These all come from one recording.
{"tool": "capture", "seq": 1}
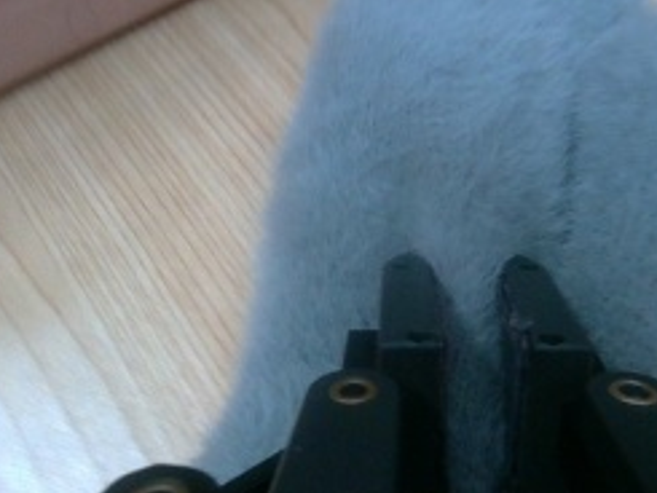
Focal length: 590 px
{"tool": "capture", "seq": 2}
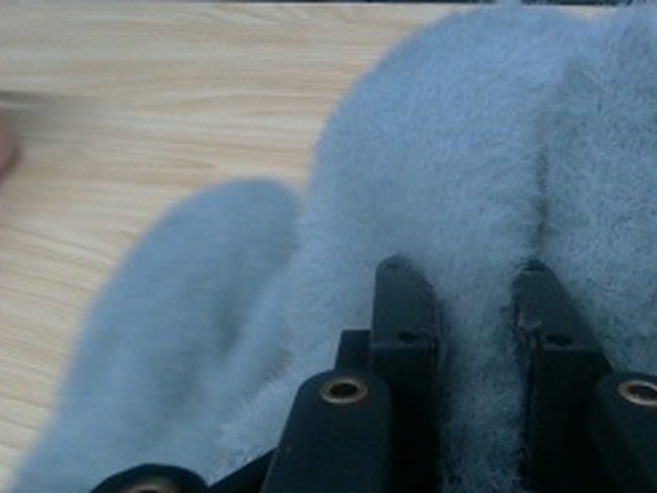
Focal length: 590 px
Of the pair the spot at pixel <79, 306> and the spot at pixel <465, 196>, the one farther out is the spot at pixel <79, 306>.
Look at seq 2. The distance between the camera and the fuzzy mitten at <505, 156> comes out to 4.5 inches.
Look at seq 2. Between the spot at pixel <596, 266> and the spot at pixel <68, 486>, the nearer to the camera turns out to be the spot at pixel <596, 266>.
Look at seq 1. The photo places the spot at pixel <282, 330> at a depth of 4.2 inches.
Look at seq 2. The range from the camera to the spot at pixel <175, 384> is 9.4 inches.
